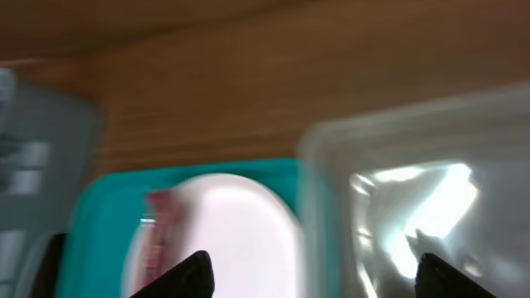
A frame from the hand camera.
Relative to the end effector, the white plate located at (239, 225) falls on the left.
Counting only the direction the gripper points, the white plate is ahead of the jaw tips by 186 millimeters.
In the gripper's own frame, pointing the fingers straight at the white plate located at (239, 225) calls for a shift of 73 millimeters left and 127 millimeters down.
